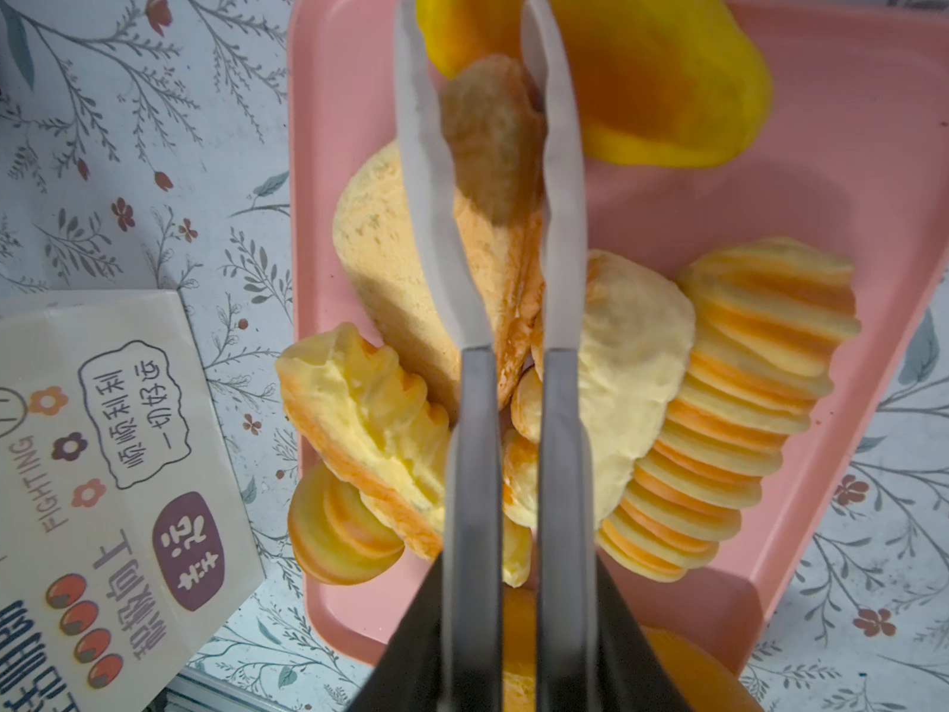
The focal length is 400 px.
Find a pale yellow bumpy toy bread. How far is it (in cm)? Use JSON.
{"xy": [359, 406], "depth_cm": 14.5}
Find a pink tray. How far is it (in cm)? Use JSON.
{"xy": [865, 171], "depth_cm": 14.8}
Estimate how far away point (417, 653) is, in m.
0.064
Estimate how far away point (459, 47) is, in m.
0.135
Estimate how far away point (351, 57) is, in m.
0.175
